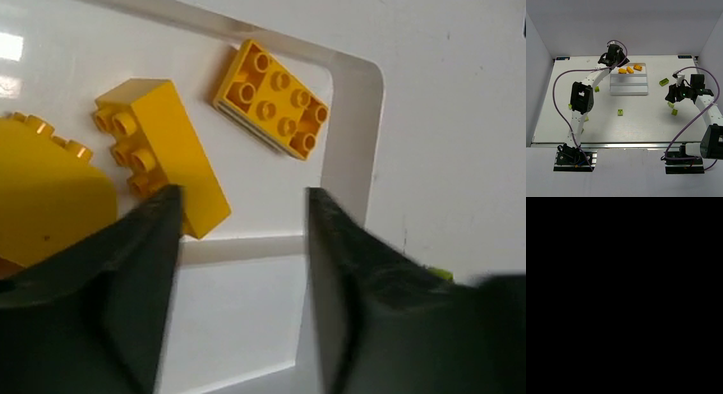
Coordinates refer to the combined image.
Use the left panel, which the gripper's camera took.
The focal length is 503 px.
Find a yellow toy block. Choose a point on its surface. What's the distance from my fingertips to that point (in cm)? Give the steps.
Where the fingertips would meet: at (242, 198), depth ≈ 14.9 cm
Yellow toy block: at (270, 98), depth ≈ 23.6 cm
Ahead = object depth - fingertip depth = 23.6 - 14.9 = 8.7 cm
Right of the fingertips ≈ 1.0 cm
Down from the fingertips ≈ -3.7 cm
Distance = √(ahead² + right² + down²) = √(8.7² + 1.0² + (-3.7)²) = 9.5 cm
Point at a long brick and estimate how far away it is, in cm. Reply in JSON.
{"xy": [163, 156], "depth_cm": 18.8}
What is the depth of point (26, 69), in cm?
18.1
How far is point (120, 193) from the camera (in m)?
0.211
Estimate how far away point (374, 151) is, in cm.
26.9
